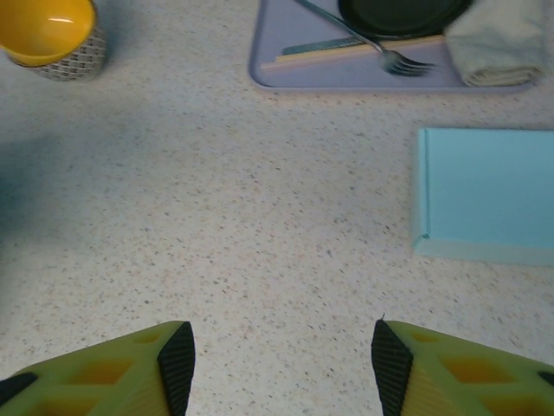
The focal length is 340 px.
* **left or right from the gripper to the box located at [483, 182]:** right
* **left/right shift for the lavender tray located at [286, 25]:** right: 0.6 cm
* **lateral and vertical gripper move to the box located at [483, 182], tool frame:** right: 16.4 cm, down: 2.7 cm
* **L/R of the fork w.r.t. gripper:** right
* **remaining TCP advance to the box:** 18.8 cm
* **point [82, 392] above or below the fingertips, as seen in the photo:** below
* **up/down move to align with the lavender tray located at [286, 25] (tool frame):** up: 9.4 cm
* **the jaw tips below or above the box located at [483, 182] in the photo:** below
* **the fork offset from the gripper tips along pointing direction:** 33.4 cm
